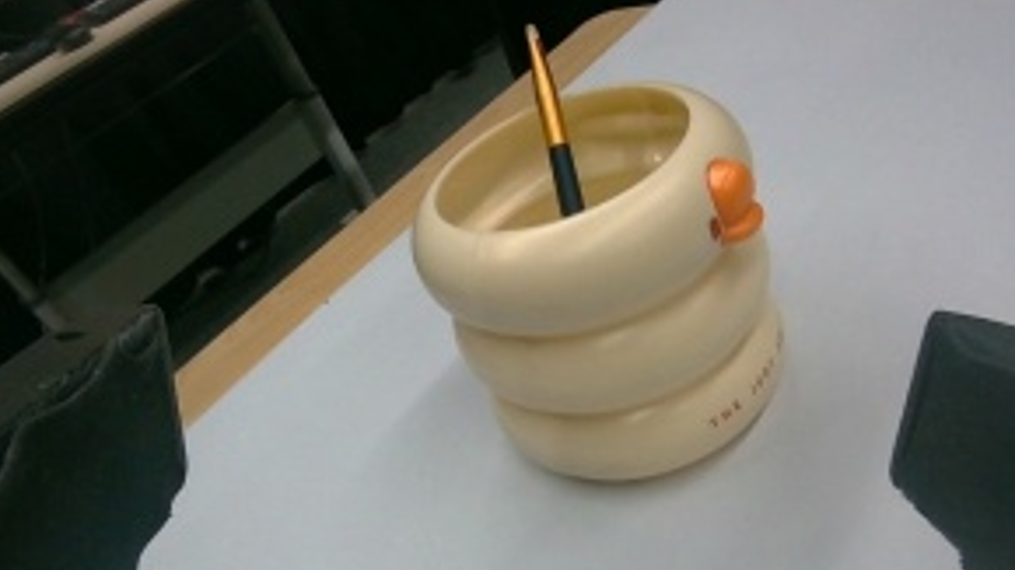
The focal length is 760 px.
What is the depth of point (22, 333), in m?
1.45
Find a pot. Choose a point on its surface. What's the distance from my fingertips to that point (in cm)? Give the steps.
Where the fingertips would meet: at (550, 384), depth ~ 11.2 cm
Pot: at (610, 281), depth ~ 19.5 cm
Forward = object depth - fingertip depth = 19.5 - 11.2 = 8.3 cm
Right of the fingertips ~ 2.3 cm
Down from the fingertips ~ -2.5 cm
Straight-line distance = sqrt(forward**2 + right**2 + down**2) = sqrt(8.3**2 + 2.3**2 + (-2.5)**2) = 9.0 cm
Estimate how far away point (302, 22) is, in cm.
216.6
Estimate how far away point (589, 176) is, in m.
0.28
